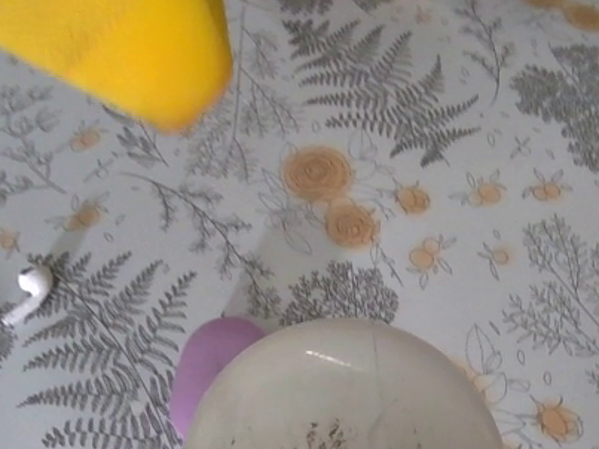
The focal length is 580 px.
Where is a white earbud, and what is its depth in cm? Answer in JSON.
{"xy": [36, 280], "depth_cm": 29.0}
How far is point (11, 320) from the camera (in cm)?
28.7
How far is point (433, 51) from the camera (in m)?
0.391
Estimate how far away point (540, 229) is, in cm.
32.1
